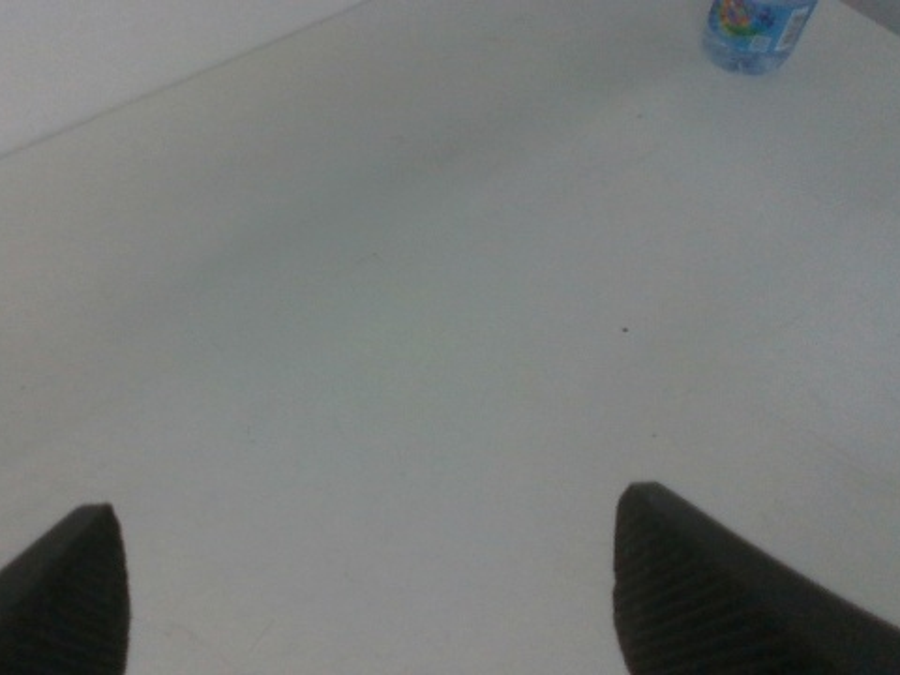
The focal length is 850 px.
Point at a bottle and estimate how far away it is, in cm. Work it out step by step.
Location: (754, 27)
Endpoints: (704, 37), (797, 37)
Span in the image = 797 − 704 = 93 px
Actual span ≈ 6.4 cm
Depth = focal length × actual span ÷ span in the image = 850 × 6.4 ÷ 93 = 58.5 cm
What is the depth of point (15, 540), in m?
0.43
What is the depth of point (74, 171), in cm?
58.1
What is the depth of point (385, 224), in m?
0.55
